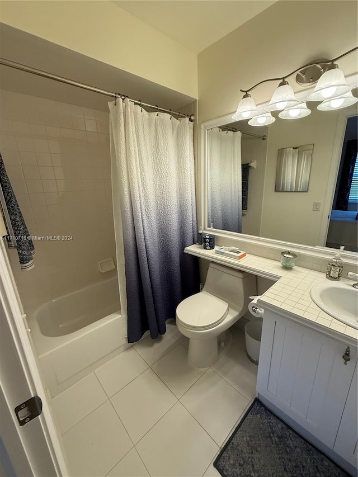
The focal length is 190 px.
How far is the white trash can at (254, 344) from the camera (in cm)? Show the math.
Edges: (256, 319), (252, 362)
Real size: about 34.5 cm
Size in the image = sqrt((256 - 252)^2 + (362 - 319)^2) = 43 px
Depth = focal length * real size / size in the image = 190 * 34.5 / 43 = 152.4 cm
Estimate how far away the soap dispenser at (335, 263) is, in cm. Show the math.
Edges: (340, 246), (334, 280)
Real size: about 20.1 cm
Size in the image = sqrt((340 - 334)^2 + (280 - 246)^2) = 35 px
Depth = focal length * real size / size in the image = 190 * 20.1 / 35 = 109.1 cm
